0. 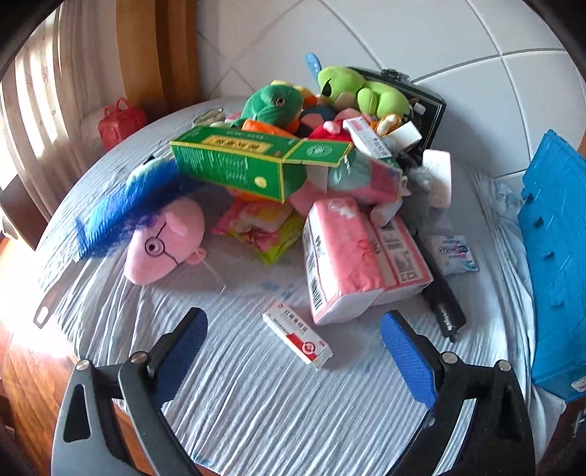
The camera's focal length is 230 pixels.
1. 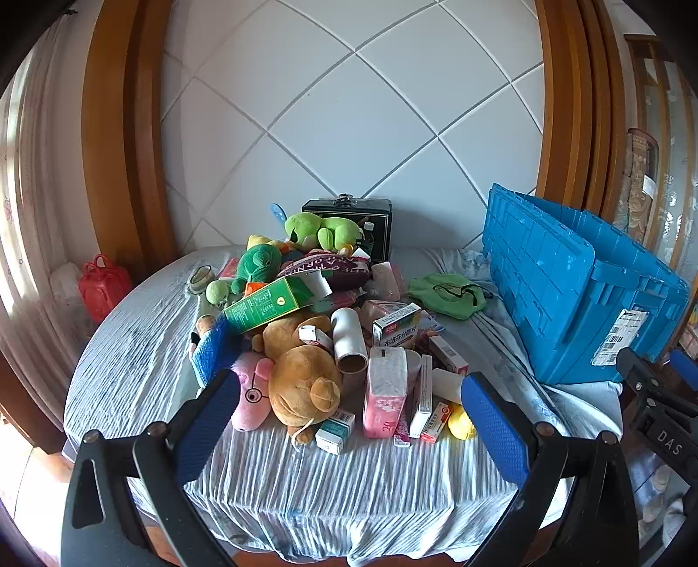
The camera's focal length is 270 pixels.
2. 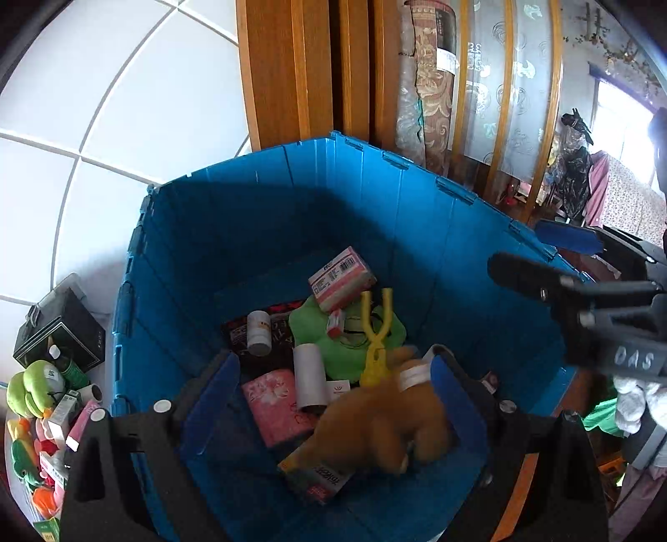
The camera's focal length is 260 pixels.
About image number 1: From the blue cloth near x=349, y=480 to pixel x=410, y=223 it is 86.8 cm.
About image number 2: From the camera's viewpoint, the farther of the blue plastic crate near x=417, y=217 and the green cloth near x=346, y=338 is the green cloth.
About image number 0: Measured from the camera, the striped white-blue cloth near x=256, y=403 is 17.8 cm away.
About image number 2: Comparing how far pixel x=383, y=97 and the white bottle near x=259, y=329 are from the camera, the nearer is the white bottle near x=259, y=329.
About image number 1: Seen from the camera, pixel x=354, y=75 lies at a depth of 66.2 cm.
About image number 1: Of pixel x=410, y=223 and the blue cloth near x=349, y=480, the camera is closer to the blue cloth near x=349, y=480.
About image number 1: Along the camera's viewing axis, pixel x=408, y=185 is 88.2 cm out.
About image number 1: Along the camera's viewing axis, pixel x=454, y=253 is 95.5 cm out.
